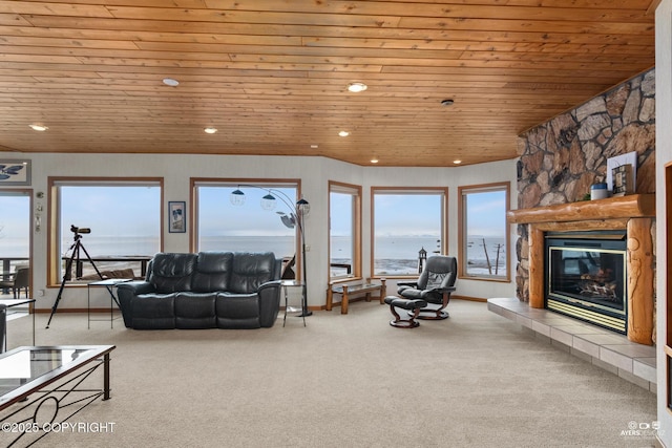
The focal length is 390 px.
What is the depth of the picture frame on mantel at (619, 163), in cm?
333.0
